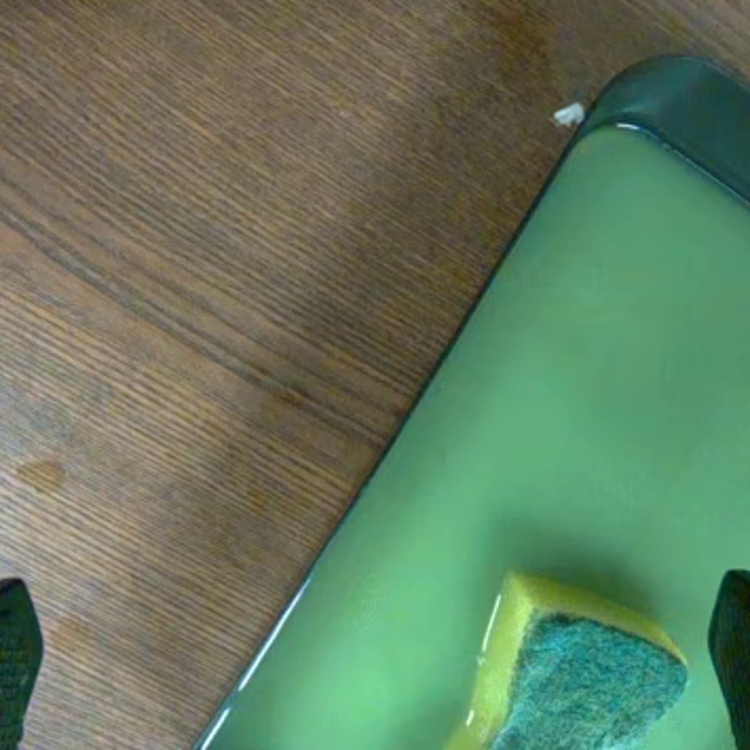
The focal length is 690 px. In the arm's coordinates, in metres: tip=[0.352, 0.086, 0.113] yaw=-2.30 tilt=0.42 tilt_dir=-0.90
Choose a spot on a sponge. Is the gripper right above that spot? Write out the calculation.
Sponge: at (579, 677)
Going straight down, the gripper lands at: (347, 462)
Error right in the image: about 0.067 m
Error up in the image: about -0.058 m
Image right, in the arm's axes = (cos(yaw), sin(yaw)) = (cos(-2.30), sin(-2.30)) = (-0.666, -0.746)
Image up, in the arm's axes = (-sin(yaw), cos(yaw)) = (0.746, -0.666)
Move = error right * image right + error up * image up = 0.067 * (-0.666, -0.746) + (-0.058) * (0.746, -0.666) = (-0.088, -0.011) m
New position = tip + move = (0.352, 0.086) + (-0.088, -0.011) = (0.264, 0.075) m
Length of the move = sqrt((-0.088)^2 + (-0.011)^2) = 0.089 m
Lined up (within 0.02 m)? 0.089 >= 0.02, so no
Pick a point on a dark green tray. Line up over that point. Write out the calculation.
Dark green tray: at (717, 351)
Going straight down, the gripper lands at: (347, 462)
Error right in the image: about 0.120 m
Error up in the image: about 0.037 m
Image right, in the arm's axes = (cos(yaw), sin(yaw)) = (cos(-2.30), sin(-2.30)) = (-0.666, -0.746)
Image up, in the arm's axes = (-sin(yaw), cos(yaw)) = (0.746, -0.666)
Move = error right * image right + error up * image up = 0.120 * (-0.666, -0.746) + 0.037 * (0.746, -0.666) = (-0.052, -0.114) m
New position = tip + move = (0.352, 0.086) + (-0.052, -0.114) = (0.300, -0.028) m
Length of the move = sqrt((-0.052)^2 + (-0.114)^2) = 0.125 m
Lined up before moving (within 0.02 m)? 0.125 >= 0.02, so no
